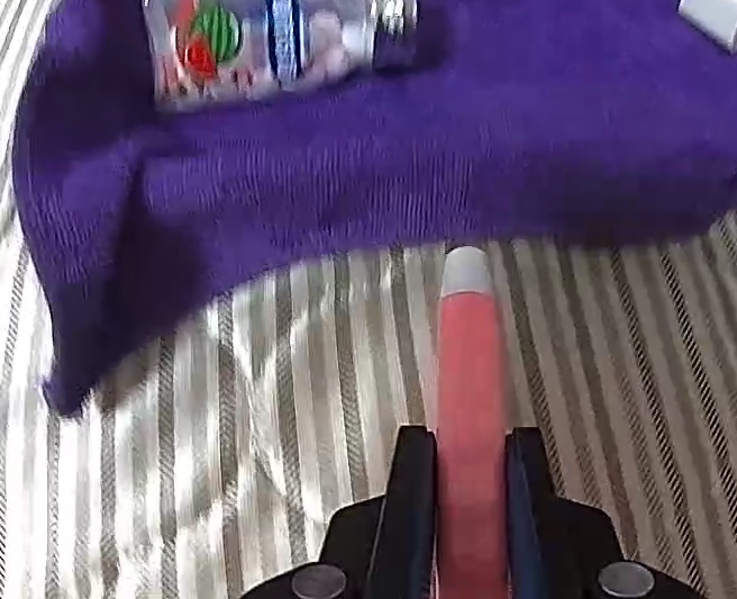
camera to the spot at pixel (25, 507) distance pls
Measure in cm. Answer in JSON.
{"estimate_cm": 15.7}

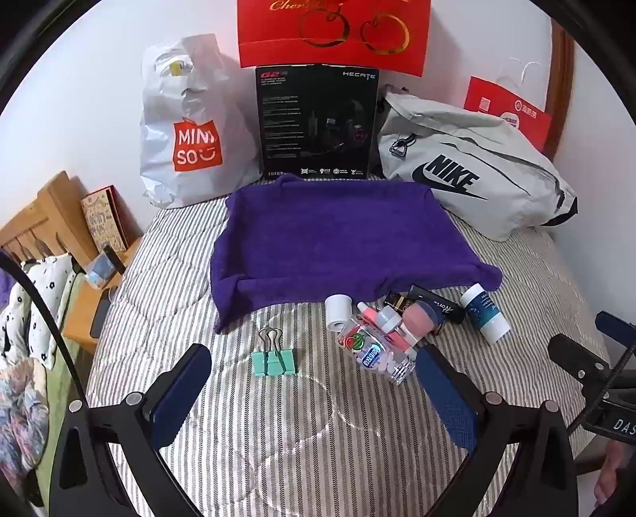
camera to the spot at pixel (194, 237) distance pls
Measure in cm. Answer in JSON.
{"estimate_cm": 36.3}

